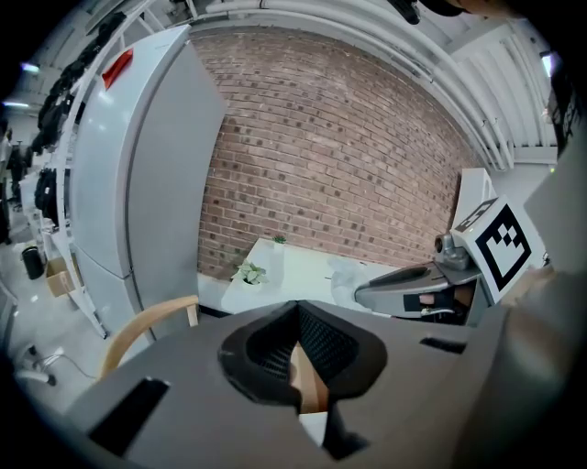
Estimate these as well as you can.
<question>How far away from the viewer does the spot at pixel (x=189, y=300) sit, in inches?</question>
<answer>Looking through the camera, the spot at pixel (x=189, y=300) is about 13.0 in away.</answer>
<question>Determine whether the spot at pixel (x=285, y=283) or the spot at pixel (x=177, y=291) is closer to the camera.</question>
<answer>Of the spot at pixel (x=285, y=283) and the spot at pixel (x=177, y=291), nearest the camera position is the spot at pixel (x=285, y=283).</answer>
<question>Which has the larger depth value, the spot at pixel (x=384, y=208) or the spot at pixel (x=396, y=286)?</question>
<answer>Between the spot at pixel (x=384, y=208) and the spot at pixel (x=396, y=286), the more distant from the lens is the spot at pixel (x=384, y=208).</answer>
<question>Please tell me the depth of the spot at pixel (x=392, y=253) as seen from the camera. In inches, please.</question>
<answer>The photo places the spot at pixel (x=392, y=253) at a depth of 40.3 in.</answer>
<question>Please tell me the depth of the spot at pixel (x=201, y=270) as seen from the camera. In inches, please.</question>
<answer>The range from the camera to the spot at pixel (x=201, y=270) is 36.1 in.</answer>
